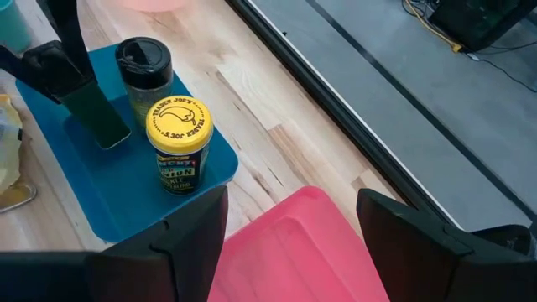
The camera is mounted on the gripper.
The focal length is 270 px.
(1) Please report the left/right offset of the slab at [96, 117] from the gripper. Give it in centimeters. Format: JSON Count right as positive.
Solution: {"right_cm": -16.9}
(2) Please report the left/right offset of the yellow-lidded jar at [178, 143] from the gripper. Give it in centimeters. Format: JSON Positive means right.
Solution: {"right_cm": -7.7}
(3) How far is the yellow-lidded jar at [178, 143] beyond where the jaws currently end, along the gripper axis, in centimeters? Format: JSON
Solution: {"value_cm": 9.3}
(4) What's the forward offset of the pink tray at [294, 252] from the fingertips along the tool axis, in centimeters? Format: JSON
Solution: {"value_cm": 14.1}
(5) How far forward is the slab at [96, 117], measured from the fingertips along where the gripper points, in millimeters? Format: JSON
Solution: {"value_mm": 148}
